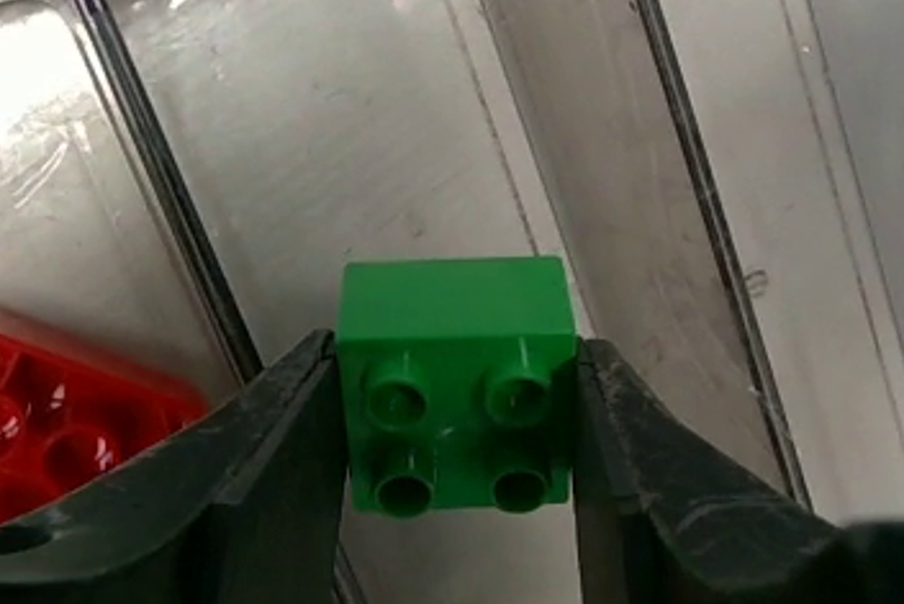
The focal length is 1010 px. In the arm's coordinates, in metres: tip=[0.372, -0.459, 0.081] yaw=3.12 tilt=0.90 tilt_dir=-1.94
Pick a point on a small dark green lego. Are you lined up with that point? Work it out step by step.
Small dark green lego: pixel (455, 350)
Going straight down, the gripper lands at: (460, 359)
Gap right in the picture ~ -0.007 m
Gap up in the picture ~ 0.004 m
Picture right, in the arm's axes = (cos(yaw), sin(yaw)) = (cos(3.12), sin(3.12)) = (-1.000, 0.022)
Picture up, in the arm's axes = (-sin(yaw), cos(yaw)) = (-0.022, -1.000)
Move = gap right * picture right + gap up * picture up = -0.007 * (-1.000, 0.022) + 0.004 * (-0.022, -1.000) = (0.007, -0.004) m
New position = tip + move = (0.372, -0.459) + (0.007, -0.004) = (0.379, -0.463) m
Distance to move = sqrt(0.007**2 + (-0.004)**2) = 0.008 m
Lined up (within 0.02 m)? 0.008 < 0.02, so yes
